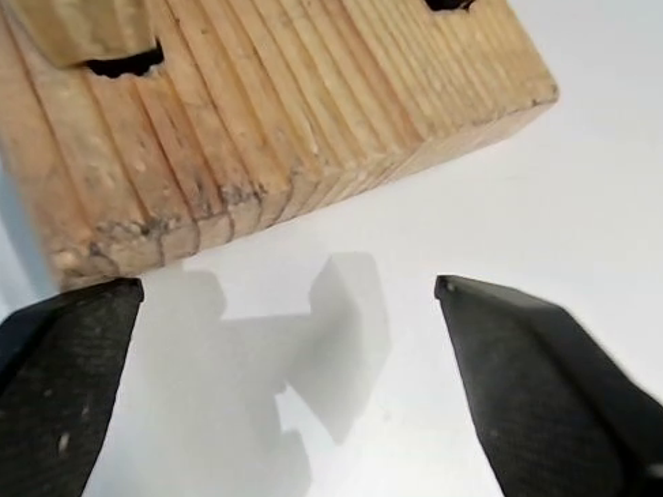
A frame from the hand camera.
Estimate how far from the lens pixel column 21, row 277 is. I need it in inches. Leave out the unit.
3.9

Estimate how far from the lens pixel column 311, row 44 is. I need it in inches. Leave out the unit.
4.6

Estimate how far from the lens pixel column 204, row 361 is. I need it in inches. Leave out the unit.
4.4

Estimate how far from the lens pixel column 437, row 194 is. I need it in inches. Leave out the unit.
6.0

Estimate how far from the lens pixel column 11, row 82 is. I need it in inches. Leave out the unit.
3.3

Estimate how far from the lens pixel column 14, row 60 is. I need it in inches. Leave out the unit.
3.4

